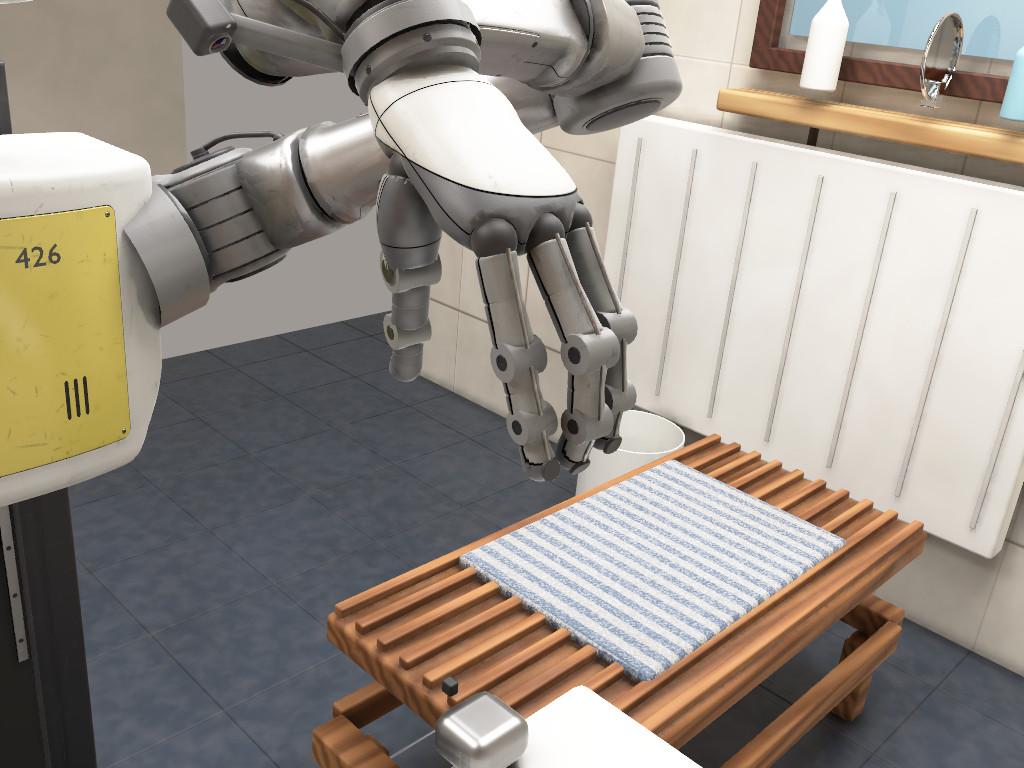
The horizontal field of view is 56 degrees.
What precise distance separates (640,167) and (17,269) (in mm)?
1948

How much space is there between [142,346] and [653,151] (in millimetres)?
1822

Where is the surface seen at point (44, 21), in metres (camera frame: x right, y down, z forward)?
(-1.889, -1.465, 3.928)

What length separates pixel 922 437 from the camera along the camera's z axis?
213.1cm

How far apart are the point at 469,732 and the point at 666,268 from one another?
79.25 inches

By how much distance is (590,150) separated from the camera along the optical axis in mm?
2722

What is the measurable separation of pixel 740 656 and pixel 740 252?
118.4cm

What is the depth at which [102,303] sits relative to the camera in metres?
0.82

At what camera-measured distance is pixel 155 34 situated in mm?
4260

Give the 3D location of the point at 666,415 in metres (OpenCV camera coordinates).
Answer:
(0.417, 0.085, 2.624)

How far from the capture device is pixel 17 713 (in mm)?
1107

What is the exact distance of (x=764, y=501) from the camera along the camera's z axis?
1.92 m

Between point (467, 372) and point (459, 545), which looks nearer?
point (459, 545)

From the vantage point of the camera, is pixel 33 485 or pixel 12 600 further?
pixel 12 600

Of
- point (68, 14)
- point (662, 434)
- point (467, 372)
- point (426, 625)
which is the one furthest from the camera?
point (68, 14)

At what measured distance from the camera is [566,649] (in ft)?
4.72

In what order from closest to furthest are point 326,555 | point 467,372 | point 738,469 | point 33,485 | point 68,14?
1. point 33,485
2. point 738,469
3. point 326,555
4. point 467,372
5. point 68,14

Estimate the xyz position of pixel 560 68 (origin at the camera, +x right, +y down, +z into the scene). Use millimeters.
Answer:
(32, -211, 649)

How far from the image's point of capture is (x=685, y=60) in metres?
2.44

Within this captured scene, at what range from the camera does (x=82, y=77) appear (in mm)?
4103

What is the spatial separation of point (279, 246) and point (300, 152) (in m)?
0.09

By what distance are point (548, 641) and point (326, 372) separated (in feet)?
7.18
